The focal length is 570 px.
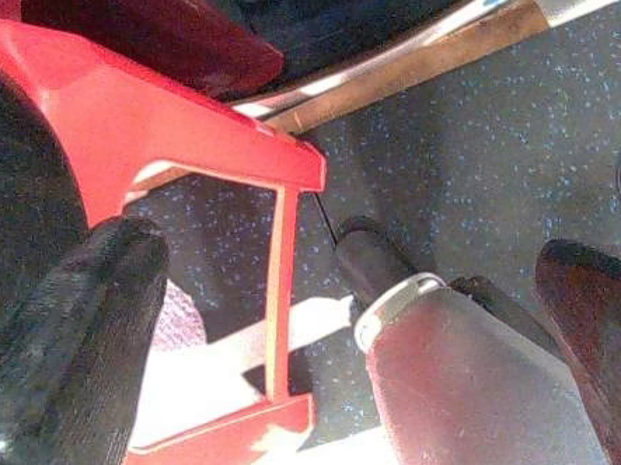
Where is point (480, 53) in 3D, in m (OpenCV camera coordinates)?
(0.196, -0.207, 0.650)

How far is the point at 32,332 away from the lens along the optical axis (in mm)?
63

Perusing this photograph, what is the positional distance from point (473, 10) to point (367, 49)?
0.378 feet

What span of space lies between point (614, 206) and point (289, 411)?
0.43m

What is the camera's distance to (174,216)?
27.03 inches

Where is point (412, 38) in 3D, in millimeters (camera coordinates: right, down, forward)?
(106, -201, 581)

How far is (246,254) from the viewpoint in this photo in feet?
2.24

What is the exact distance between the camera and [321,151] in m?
0.69

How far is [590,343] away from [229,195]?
24.15 inches

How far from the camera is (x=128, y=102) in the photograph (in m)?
0.29

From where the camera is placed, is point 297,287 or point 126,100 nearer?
point 126,100

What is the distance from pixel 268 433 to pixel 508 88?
0.47 metres

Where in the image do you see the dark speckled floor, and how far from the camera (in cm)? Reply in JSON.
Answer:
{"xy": [506, 158], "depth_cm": 66.4}

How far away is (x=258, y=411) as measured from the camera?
0.57 metres

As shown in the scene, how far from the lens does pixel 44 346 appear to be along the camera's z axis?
62 millimetres

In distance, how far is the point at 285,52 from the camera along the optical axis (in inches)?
23.65

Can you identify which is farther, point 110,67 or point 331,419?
point 331,419

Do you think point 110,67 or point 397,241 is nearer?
point 110,67
